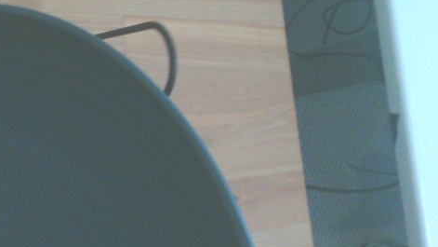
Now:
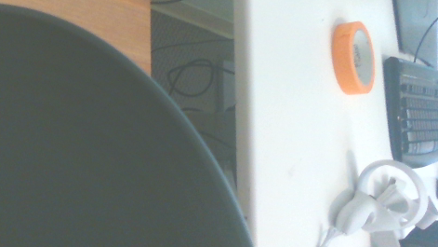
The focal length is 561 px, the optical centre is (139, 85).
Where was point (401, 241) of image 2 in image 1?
out of view
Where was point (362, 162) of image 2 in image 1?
out of view
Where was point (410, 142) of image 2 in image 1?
out of view
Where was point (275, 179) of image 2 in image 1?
[429, 75]
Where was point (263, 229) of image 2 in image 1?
[420, 122]
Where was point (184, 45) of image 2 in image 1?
out of view
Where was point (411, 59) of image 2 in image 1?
out of view
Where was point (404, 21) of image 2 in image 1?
out of view
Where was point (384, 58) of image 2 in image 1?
out of view
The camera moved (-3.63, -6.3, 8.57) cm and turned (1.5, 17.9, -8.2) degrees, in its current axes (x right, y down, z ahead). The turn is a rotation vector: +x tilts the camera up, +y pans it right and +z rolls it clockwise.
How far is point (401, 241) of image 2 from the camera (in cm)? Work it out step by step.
Same point in image 1: out of view, so can't triangulate
Estimated depth ≈ 84.2 cm
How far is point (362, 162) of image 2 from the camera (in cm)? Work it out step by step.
Same point in image 1: out of view, so can't triangulate
Estimated depth ≈ 81.5 cm
